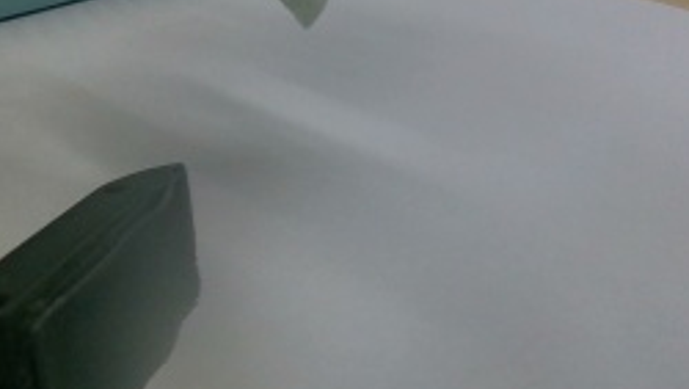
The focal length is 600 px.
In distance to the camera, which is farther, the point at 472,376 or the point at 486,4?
the point at 486,4

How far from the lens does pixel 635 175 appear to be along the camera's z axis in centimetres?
23.2

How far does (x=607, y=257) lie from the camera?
19.9cm

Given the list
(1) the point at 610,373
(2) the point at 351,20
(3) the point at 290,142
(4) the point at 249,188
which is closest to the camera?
(1) the point at 610,373

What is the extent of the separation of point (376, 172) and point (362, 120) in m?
0.043

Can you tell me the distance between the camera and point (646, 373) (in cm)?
16.4

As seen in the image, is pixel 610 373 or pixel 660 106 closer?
pixel 610 373

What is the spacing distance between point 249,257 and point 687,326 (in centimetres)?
14.4

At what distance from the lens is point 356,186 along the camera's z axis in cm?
24.0

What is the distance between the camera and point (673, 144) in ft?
0.808

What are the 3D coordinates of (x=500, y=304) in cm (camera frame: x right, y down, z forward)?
(4.9, 3.5, 18.8)

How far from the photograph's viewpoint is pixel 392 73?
31.8 centimetres

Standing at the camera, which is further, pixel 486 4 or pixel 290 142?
pixel 486 4

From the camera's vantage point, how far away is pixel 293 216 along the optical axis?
9.03 inches

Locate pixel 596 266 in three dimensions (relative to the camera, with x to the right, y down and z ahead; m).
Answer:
(0.086, 0.025, 0.197)

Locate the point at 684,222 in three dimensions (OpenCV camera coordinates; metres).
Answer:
(0.127, 0.011, 0.210)

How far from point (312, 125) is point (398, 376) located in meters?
0.139

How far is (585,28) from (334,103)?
17.5 cm

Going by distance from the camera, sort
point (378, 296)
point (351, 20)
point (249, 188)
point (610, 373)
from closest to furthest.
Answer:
point (610, 373) < point (378, 296) < point (249, 188) < point (351, 20)

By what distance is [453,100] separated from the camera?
0.288 metres

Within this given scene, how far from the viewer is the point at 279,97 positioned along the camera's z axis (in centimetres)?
30.4

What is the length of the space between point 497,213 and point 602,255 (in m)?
0.040

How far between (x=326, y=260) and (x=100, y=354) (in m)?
0.141
